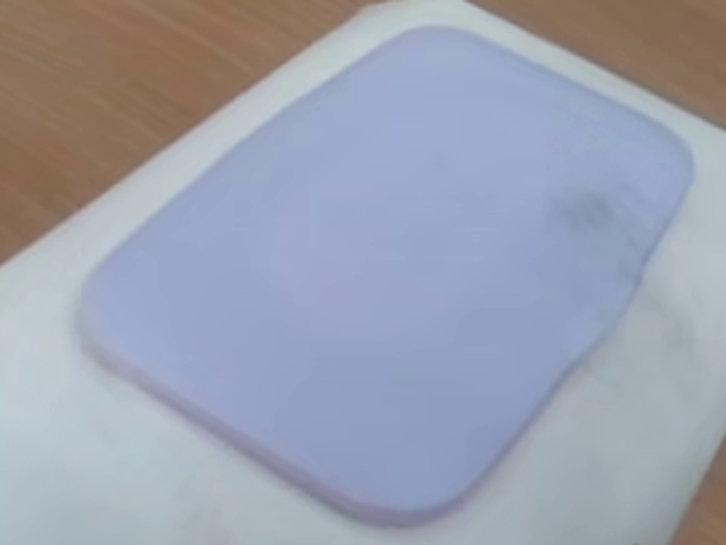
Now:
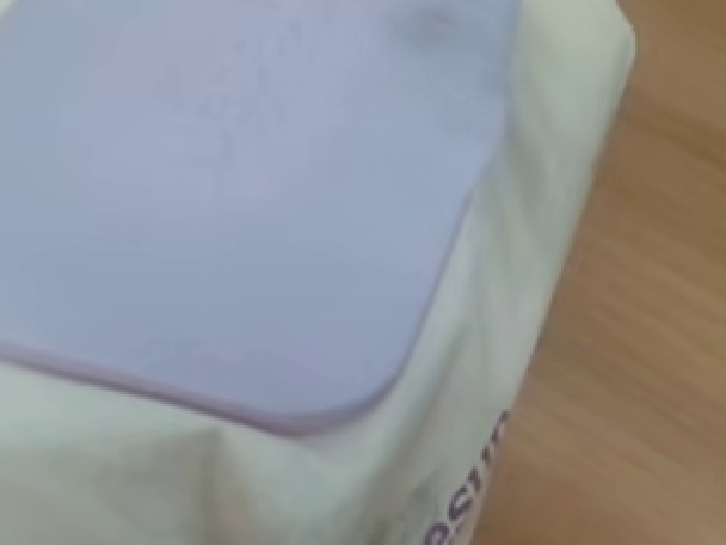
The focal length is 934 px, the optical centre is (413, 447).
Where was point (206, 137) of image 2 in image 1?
[466, 261]
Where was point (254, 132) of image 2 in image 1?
[505, 259]
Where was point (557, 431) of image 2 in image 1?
out of view
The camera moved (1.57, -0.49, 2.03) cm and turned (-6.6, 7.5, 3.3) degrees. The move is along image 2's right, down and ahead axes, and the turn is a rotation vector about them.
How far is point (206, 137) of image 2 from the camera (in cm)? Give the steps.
Same point in image 1: (466, 261)
Lens distortion: small
With the camera's turn undone = (466, 261) rotated by (6.6, -7.5, -3.3) degrees = (329, 146)
Parallax in x = 329 - 206 = 123 px
Pixels from centre = 329 - 413 = -84 px
Depth = (focal length * move right - pixels from centre * move ahead) / parallax = (934 * 1.57 - (-84) * 2.03) / 123 = (1466.38 - (-170.52)) / 123 = 1636.9 / 123 = 13.3 cm
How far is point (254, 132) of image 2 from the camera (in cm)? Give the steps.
Same point in image 1: (505, 259)
Lens distortion: small
With the camera's turn undone = (505, 259) rotated by (6.6, -7.5, -3.3) degrees = (369, 143)
Parallax in x = 369 - 254 = 115 px
Pixels from centre = 369 - 413 = -44 px
Depth = (focal length * move right - pixels from centre * move ahead) / parallax = (934 * 1.57 - (-44) * 2.03) / 115 = (1466.38 - (-89.32)) / 115 = 1555.7 / 115 = 13.5 cm
